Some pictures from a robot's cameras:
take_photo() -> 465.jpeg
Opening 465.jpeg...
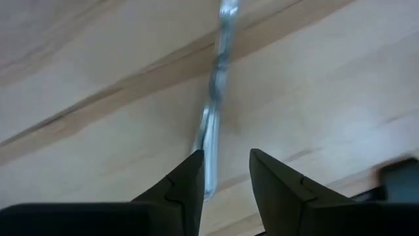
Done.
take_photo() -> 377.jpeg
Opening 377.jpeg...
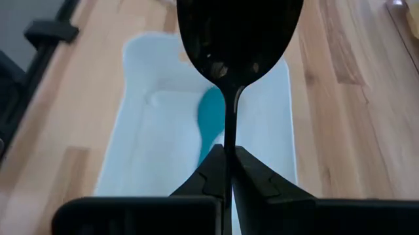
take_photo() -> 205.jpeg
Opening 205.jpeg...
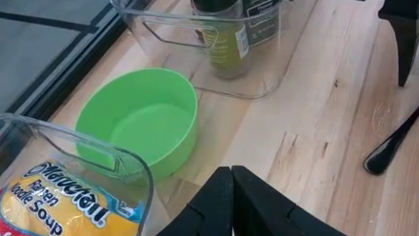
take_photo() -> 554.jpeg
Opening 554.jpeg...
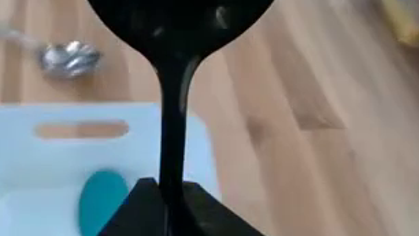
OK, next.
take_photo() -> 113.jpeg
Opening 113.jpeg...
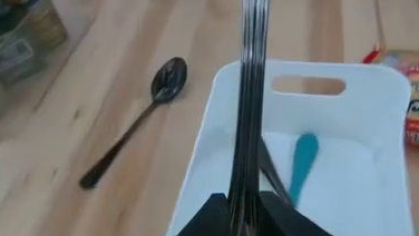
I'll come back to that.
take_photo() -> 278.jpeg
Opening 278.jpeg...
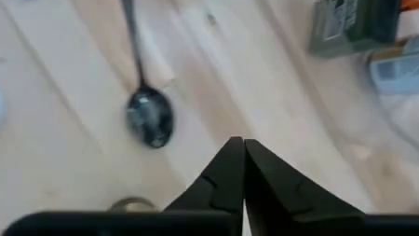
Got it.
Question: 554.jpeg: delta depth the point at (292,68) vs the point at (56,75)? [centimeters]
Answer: Looks like 6.1 cm.

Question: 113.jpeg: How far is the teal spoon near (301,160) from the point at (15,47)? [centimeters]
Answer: The distance is about 34.1 cm.

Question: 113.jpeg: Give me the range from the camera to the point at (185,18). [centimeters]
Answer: Around 49.7 cm.

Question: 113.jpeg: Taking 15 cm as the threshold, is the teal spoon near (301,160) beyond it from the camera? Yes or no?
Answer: Yes.

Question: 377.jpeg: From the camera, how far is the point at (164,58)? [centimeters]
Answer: About 20.4 cm.

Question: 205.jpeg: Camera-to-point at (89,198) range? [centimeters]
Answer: Approximately 18.6 cm.

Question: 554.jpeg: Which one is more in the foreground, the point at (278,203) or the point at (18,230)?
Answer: The point at (18,230) is nearer.

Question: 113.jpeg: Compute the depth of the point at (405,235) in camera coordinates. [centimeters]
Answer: Roughly 20.8 cm from the viewpoint.

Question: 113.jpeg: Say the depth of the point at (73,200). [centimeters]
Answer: Roughly 32.3 cm.

